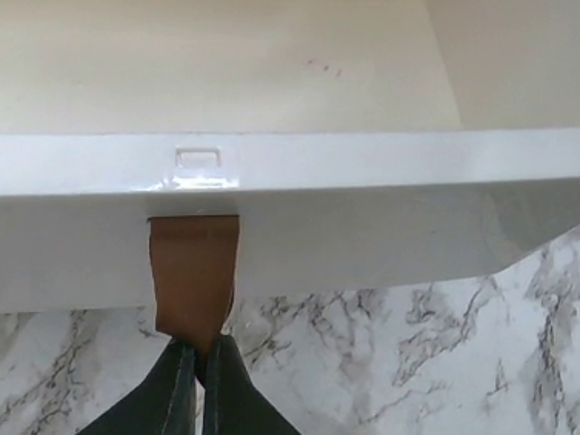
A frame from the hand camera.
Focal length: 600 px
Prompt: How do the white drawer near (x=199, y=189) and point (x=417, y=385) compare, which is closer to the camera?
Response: Looks like the white drawer near (x=199, y=189).

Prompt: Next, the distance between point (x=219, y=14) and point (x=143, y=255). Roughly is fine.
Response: I get 5 in.

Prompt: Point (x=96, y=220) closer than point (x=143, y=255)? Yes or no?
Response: Yes.

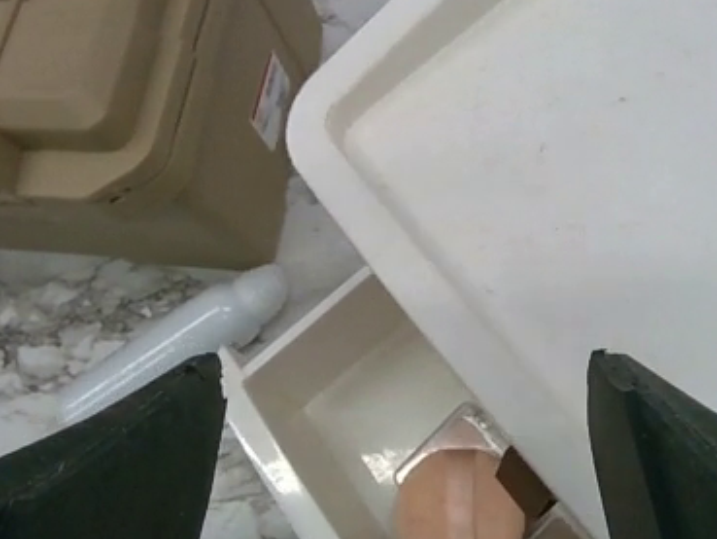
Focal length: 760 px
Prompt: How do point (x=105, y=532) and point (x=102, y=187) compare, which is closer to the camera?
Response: Looks like point (x=105, y=532).

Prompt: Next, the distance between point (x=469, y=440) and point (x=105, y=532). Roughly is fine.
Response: I get 11 in.

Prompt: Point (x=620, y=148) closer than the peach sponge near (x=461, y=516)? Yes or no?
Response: Yes.

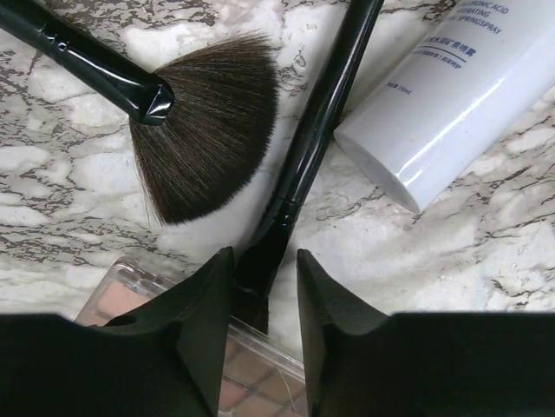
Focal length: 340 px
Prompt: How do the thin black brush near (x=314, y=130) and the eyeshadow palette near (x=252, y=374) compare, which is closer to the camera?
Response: Looks like the thin black brush.

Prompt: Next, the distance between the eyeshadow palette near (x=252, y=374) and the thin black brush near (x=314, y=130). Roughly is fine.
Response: I get 5 in.

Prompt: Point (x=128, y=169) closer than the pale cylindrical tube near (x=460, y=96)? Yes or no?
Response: No.

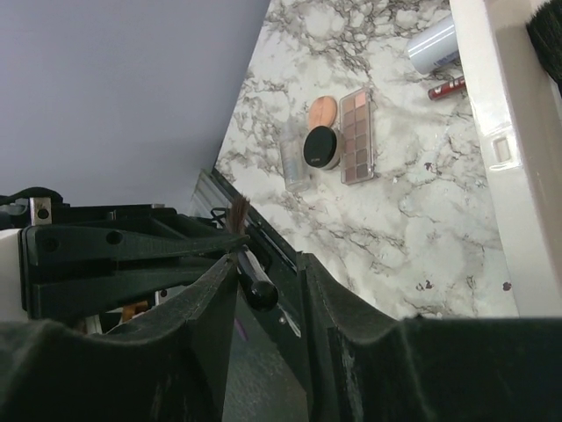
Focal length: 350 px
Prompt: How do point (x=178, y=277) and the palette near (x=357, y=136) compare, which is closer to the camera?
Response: Looks like point (x=178, y=277).

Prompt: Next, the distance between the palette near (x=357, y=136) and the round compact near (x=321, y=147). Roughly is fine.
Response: I get 2 in.

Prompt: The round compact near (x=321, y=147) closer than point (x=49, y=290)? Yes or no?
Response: No.

